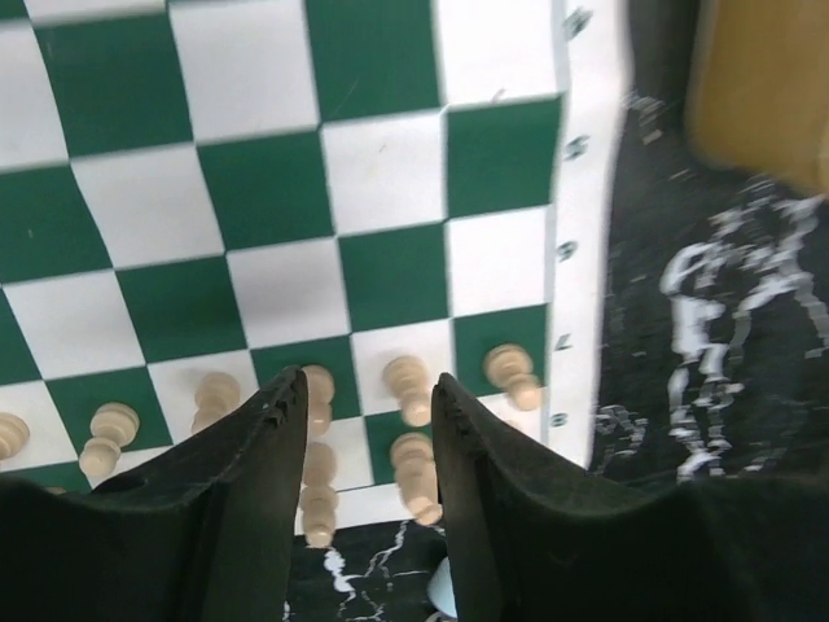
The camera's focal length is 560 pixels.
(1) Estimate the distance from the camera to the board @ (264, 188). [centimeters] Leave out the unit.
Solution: 17.4
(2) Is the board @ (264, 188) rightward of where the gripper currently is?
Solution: no
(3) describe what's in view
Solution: A top-down view of a green and white chessboard on a black surface with white veining, with pale pieces along the near edge, two dark gripper fingers over them, and a blurry tan object at the top right.
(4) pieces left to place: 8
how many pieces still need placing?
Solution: 8 pieces
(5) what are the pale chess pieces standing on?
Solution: the green and white board
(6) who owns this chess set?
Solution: Can't tell who owns it from the photo.
